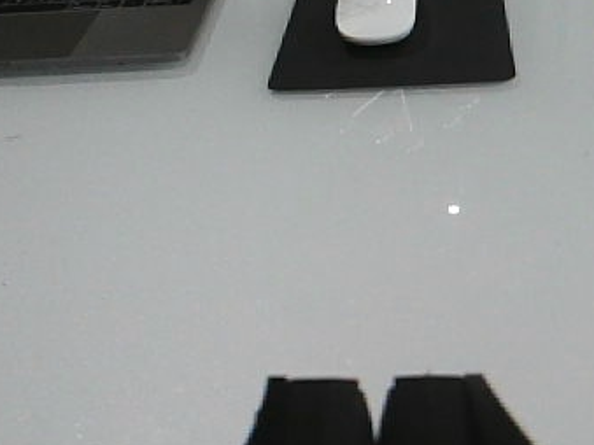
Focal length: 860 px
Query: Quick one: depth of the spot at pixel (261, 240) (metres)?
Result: 0.441 m
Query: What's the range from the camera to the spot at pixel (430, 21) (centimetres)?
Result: 63.2 cm
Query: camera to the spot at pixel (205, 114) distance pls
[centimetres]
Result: 55.8 cm
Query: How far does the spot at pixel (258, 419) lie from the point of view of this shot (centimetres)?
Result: 10.4 cm
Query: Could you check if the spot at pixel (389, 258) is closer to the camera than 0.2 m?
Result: no
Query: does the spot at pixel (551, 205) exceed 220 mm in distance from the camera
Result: yes
